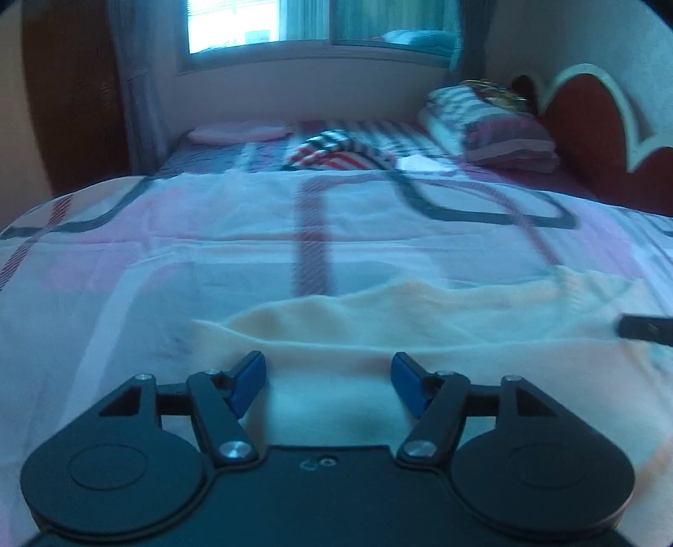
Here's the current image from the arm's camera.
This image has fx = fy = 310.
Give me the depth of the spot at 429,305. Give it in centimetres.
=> 19.2 centimetres
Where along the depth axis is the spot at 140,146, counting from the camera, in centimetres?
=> 138.9 centimetres
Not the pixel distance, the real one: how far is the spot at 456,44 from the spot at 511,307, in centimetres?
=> 187.7 centimetres
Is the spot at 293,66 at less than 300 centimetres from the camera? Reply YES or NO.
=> YES
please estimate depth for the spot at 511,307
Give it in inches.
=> 7.7 inches
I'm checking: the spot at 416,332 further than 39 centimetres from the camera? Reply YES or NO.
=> NO
